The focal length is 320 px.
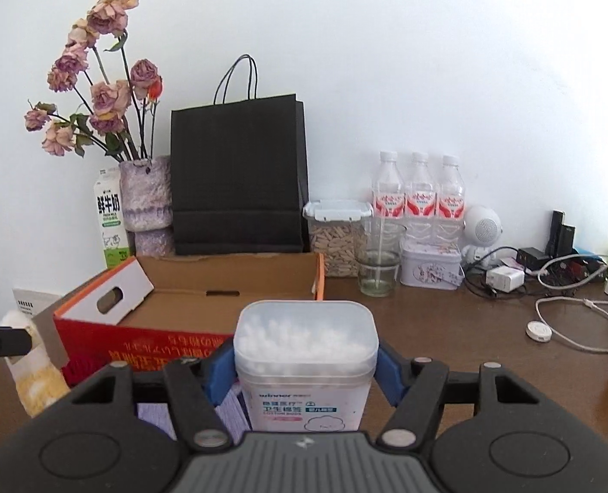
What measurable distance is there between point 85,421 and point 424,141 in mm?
647

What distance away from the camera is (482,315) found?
0.416 m

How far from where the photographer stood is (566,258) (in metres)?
0.514

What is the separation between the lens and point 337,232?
1.789 feet

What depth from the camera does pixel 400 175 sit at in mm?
574

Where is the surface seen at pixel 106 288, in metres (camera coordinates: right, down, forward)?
(-0.292, 0.057, 0.407)

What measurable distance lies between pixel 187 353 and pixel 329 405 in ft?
0.714

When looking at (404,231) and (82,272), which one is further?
(82,272)

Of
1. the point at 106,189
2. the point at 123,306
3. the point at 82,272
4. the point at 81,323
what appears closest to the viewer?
the point at 81,323

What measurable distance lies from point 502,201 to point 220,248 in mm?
582

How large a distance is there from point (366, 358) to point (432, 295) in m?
0.429

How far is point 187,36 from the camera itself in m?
0.573

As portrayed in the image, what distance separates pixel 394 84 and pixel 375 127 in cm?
9.8

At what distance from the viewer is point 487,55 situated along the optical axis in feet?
1.631

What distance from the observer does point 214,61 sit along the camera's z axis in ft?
1.923

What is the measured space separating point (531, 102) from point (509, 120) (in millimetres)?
77

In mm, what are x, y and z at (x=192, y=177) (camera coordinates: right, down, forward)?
(-204, -129, 558)

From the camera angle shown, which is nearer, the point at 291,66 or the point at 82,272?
the point at 291,66

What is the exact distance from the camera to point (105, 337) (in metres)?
0.292

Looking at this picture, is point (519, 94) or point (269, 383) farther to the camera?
point (519, 94)

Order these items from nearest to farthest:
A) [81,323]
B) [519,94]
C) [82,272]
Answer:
[81,323] < [519,94] < [82,272]

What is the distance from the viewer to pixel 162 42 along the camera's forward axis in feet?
1.910

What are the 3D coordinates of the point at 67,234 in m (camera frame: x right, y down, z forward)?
(-0.708, -0.049, 0.772)
